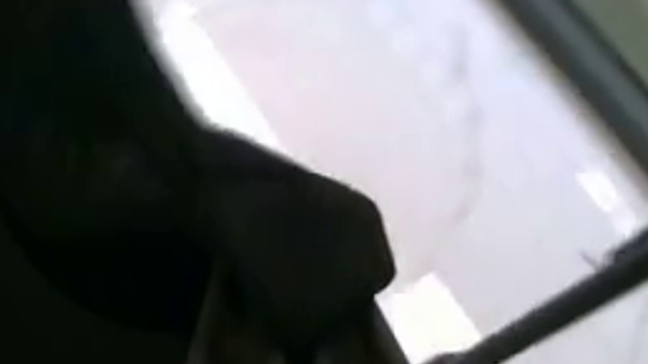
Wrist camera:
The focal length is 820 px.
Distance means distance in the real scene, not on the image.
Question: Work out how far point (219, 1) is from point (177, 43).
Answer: About 0.4ft.

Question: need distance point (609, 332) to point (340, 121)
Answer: Roughly 1.7ft in a straight line.

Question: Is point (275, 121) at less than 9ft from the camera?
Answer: yes

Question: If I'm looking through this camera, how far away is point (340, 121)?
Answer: About 4.1ft from the camera.

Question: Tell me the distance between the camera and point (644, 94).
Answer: Somewhere near 4.9ft.

